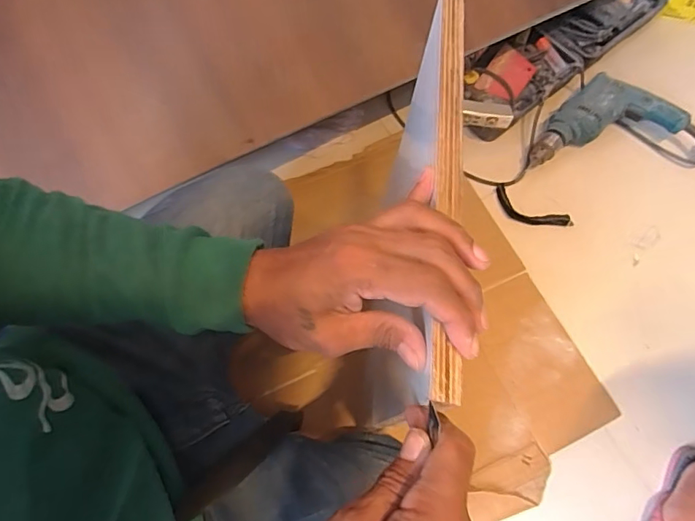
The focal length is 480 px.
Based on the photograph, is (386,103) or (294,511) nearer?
(294,511)

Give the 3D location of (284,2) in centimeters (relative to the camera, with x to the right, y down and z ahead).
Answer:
(-10.1, -40.7, 75.1)

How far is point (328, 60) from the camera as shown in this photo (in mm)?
757

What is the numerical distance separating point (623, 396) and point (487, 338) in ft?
0.725

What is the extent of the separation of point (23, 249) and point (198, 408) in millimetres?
212

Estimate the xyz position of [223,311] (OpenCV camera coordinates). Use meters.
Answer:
(-0.081, 0.034, 0.308)

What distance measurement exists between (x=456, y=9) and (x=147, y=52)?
1.638ft

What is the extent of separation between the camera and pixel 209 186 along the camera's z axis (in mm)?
597

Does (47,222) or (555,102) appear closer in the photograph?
(47,222)

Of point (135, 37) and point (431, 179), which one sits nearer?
point (431, 179)

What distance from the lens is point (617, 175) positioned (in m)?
0.917

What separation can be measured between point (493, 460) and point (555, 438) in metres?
0.105

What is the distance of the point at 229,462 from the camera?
1.396 ft

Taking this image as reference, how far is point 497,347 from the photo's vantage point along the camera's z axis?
0.791 metres

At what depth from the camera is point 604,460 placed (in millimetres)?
737

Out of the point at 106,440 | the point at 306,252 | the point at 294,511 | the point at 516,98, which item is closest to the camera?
the point at 306,252

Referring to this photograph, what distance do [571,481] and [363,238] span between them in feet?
2.138

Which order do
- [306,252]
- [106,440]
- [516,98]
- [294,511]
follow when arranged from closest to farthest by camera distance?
[306,252], [106,440], [294,511], [516,98]

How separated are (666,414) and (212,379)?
69.9 cm

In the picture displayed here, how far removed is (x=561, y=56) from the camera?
3.187 feet

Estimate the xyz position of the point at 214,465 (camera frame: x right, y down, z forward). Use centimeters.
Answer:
(-11.8, 18.2, 42.0)

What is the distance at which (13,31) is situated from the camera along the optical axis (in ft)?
2.136

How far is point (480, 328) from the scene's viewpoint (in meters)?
0.283
